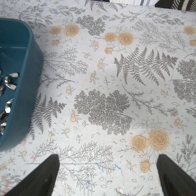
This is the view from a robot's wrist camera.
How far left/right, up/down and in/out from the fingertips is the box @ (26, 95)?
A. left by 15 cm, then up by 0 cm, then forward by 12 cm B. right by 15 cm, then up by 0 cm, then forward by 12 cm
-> A. left by 15 cm, then up by 0 cm, then forward by 12 cm
